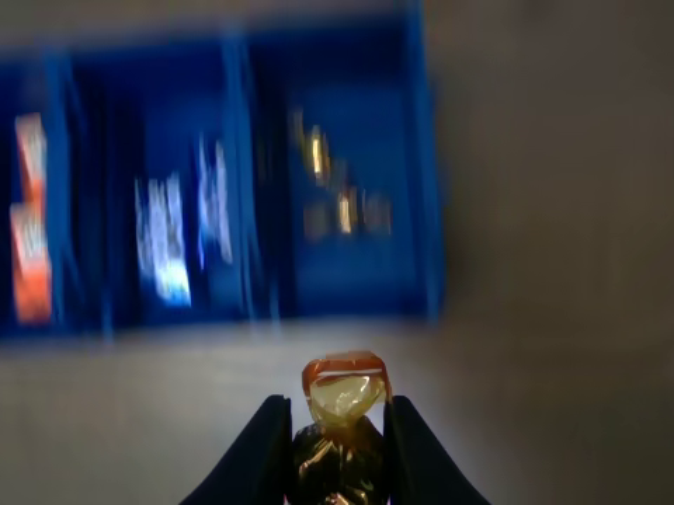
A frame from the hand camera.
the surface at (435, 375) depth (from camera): 28 centimetres
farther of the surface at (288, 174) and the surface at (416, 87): the surface at (288, 174)
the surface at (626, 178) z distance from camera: 28 centimetres
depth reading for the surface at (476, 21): 31 centimetres
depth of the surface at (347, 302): 29 centimetres
